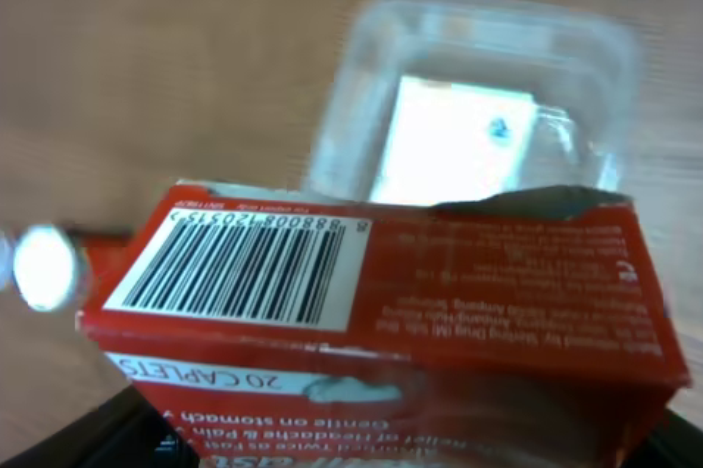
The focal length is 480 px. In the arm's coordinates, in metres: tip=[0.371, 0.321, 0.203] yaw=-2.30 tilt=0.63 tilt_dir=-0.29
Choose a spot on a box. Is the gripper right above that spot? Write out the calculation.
Box: pixel (343, 336)
Going straight down, the gripper lands at: (375, 379)
Offset right in the picture ≈ 0.009 m (measured parallel to the ground, though from here the point appears left of the landing spot)
Offset up in the picture ≈ 0.014 m
Picture right, in the arm's axes = (cos(yaw), sin(yaw)) = (cos(-2.30), sin(-2.30)) = (-0.666, -0.746)
Picture up, in the arm's axes = (-sin(yaw), cos(yaw)) = (0.746, -0.666)
Move = offset right × picture right + offset up × picture up = 0.009 × (-0.666, -0.746) + 0.014 × (0.746, -0.666) = (0.004, -0.016) m
Target = tip + move = (0.371, 0.321) + (0.004, -0.016) = (0.375, 0.305) m
Length of the move = √(0.004² + (-0.016)²) = 0.016 m
Lined up (within 0.02 m)? 0.016 < 0.02, so yes
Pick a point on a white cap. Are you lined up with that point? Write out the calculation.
White cap: pixel (46, 252)
Going straight down, the gripper lands at: (375, 379)
Offset right in the picture ≈ -0.197 m
Offset up in the picture ≈ 0.028 m
Picture right, in the arm's axes = (cos(yaw), sin(yaw)) = (cos(-2.30), sin(-2.30)) = (-0.666, -0.746)
Picture up, in the arm's axes = (-sin(yaw), cos(yaw)) = (0.746, -0.666)
Move = offset right × picture right + offset up × picture up = -0.197 × (-0.666, -0.746) + 0.028 × (0.746, -0.666) = (0.152, 0.128) m
Target = tip + move = (0.371, 0.321) + (0.152, 0.128) = (0.523, 0.449) m
Length of the move = √(0.152² + 0.128²) = 0.199 m
Lined up (within 0.02 m)? 0.199 ≥ 0.02, so no
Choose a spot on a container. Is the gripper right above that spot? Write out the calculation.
Container: pixel (536, 61)
Going straight down, the gripper lands at: (375, 379)
Offset right in the picture ≈ 0.040 m
Offset up in the picture ≈ 0.158 m
Picture right, in the arm's axes = (cos(yaw), sin(yaw)) = (cos(-2.30), sin(-2.30)) = (-0.666, -0.746)
Picture up, in the arm's axes = (-sin(yaw), cos(yaw)) = (0.746, -0.666)
Move = offset right × picture right + offset up × picture up = 0.040 × (-0.666, -0.746) + 0.158 × (0.746, -0.666) = (0.091, -0.135) m
Target = tip + move = (0.371, 0.321) + (0.091, -0.135) = (0.462, 0.186) m
Length of the move = √(0.091² + (-0.135)²) = 0.163 m
Lined up (within 0.02 m)? 0.163 ≥ 0.02, so no
